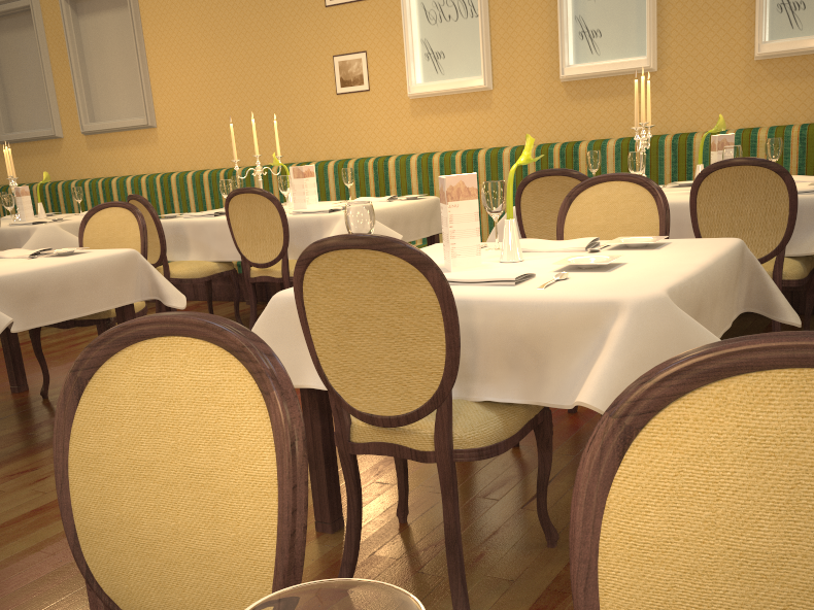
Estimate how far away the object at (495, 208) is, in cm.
309.4
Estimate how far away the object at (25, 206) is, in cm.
742.0
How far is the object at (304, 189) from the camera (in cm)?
595.8
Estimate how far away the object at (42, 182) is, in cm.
755.8
